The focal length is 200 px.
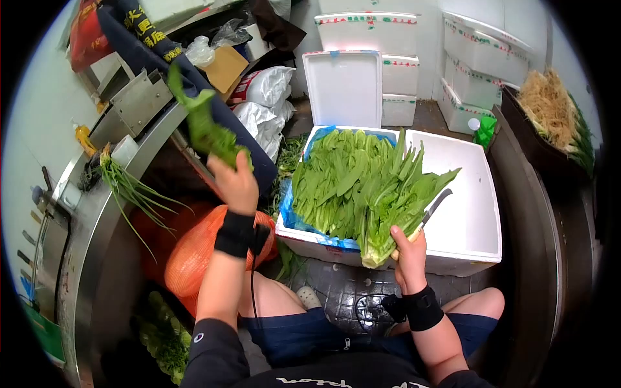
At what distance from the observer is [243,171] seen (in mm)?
333

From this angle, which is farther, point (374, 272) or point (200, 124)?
point (374, 272)

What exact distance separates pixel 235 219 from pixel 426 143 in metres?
0.925

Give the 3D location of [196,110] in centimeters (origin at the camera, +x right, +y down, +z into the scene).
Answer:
(-14.8, -11.5, 22.6)

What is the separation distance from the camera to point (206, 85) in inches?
20.27

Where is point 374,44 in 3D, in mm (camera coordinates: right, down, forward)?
(382, -822, 809)

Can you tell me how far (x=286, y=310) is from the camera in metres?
0.439

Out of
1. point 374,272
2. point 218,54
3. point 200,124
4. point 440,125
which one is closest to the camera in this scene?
point 200,124

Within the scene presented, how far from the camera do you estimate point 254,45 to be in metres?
0.945

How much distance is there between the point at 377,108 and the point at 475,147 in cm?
63.6

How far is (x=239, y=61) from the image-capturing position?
2.267 ft

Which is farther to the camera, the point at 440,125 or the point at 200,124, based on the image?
the point at 440,125

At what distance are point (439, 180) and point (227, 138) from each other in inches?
18.60

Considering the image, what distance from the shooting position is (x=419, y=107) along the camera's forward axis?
1398mm

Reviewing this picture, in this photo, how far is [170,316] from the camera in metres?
0.623

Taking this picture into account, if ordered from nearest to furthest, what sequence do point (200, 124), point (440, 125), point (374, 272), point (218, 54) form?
1. point (200, 124)
2. point (218, 54)
3. point (374, 272)
4. point (440, 125)

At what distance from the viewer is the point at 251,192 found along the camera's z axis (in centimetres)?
34.3

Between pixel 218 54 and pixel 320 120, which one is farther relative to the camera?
pixel 320 120

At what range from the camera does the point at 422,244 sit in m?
0.336

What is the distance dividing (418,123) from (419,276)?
1.385 metres

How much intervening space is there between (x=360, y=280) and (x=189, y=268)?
2.296ft

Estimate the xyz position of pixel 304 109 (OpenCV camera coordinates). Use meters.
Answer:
(-0.002, -0.728, 1.604)

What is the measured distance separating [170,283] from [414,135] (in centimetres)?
114.4
